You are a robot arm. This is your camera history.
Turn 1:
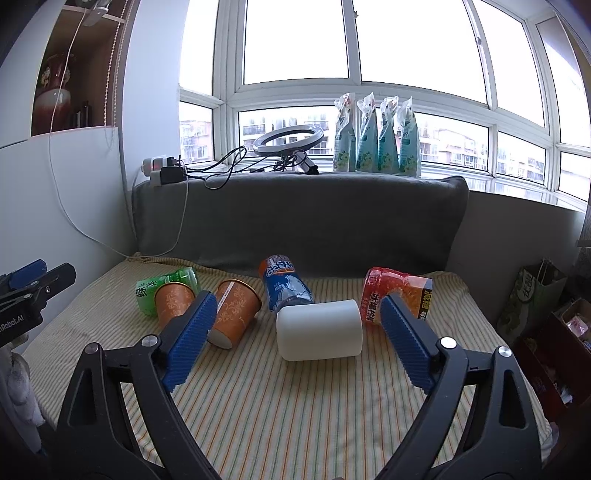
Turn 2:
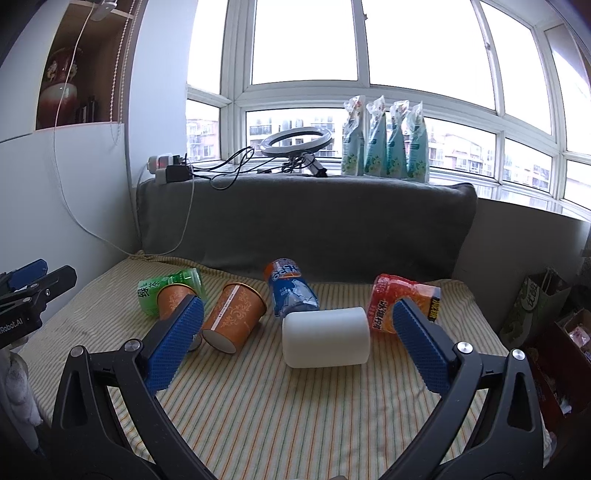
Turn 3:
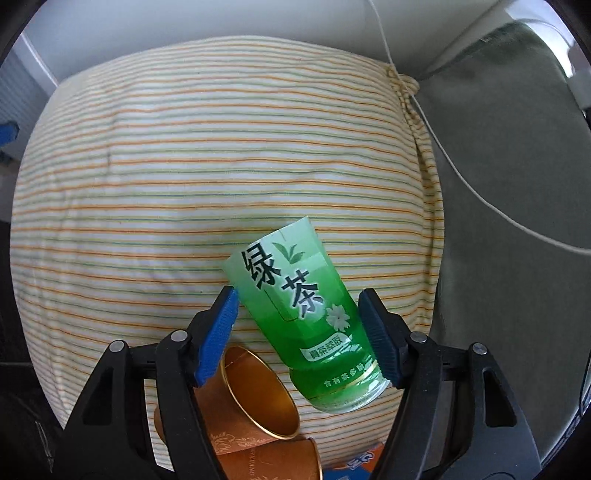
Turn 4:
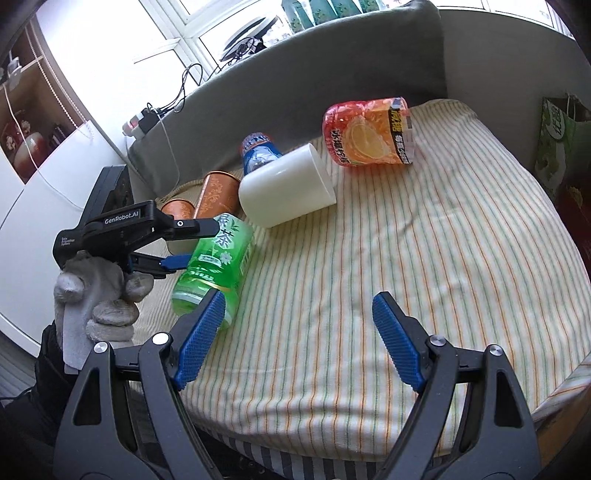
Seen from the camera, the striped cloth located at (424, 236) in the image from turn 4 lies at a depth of 17.8 centimetres.
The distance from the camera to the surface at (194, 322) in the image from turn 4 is 8.2 centimetres.
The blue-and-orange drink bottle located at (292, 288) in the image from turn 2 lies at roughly 30.8 centimetres from the camera.
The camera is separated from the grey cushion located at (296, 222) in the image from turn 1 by 46.1 centimetres.
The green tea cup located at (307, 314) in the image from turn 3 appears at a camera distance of 10.4 centimetres.
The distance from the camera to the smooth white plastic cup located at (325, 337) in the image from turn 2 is 22.4 centimetres.
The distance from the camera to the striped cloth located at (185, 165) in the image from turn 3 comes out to 15.1 centimetres.
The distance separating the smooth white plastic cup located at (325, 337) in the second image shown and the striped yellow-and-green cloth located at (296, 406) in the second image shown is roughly 8.7 centimetres.
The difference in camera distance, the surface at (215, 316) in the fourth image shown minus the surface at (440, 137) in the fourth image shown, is -13.8 centimetres.
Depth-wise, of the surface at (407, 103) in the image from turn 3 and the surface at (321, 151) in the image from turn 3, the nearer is the surface at (321, 151) in the image from turn 3.
